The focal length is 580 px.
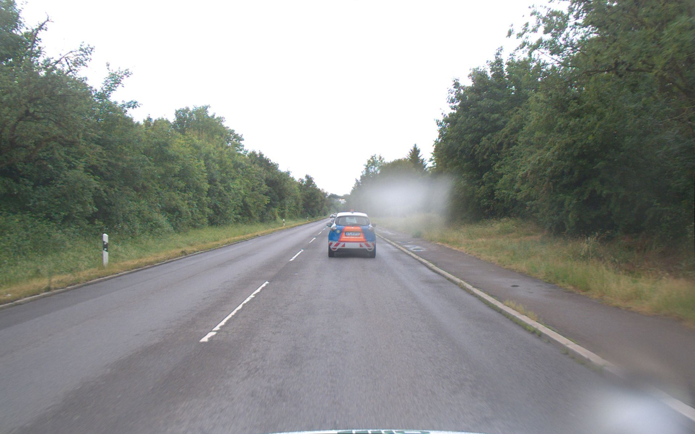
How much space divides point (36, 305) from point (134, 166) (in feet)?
56.4

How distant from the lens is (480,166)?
112ft

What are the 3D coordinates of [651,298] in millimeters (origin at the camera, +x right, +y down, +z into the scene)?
(4908, 1344, 9622)

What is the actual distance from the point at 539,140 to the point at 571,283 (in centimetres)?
1407

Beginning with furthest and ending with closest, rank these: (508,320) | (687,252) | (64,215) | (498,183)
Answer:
(498,183)
(64,215)
(687,252)
(508,320)

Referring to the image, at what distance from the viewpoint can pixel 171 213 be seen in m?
36.5

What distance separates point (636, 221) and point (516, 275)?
8290 millimetres

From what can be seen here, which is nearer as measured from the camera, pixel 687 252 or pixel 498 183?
pixel 687 252

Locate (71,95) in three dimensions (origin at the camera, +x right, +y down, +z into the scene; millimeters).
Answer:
(-8676, -3475, 18003)

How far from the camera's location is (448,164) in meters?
35.6

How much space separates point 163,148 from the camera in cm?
3446

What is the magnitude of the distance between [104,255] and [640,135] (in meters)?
19.2

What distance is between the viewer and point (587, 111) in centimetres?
2101

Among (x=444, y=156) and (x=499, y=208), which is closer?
(x=499, y=208)

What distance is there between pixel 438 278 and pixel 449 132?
2349 centimetres

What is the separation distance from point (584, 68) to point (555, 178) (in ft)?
21.6

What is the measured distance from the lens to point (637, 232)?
20.2 metres

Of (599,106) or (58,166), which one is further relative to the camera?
(58,166)

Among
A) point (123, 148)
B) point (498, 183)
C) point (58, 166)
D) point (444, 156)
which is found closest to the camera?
point (58, 166)

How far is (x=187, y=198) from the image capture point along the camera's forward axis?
3971 centimetres

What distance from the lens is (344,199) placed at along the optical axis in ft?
64.7

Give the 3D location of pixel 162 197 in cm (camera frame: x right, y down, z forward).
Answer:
(-1196, -97, 3672)

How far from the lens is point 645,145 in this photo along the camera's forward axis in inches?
734
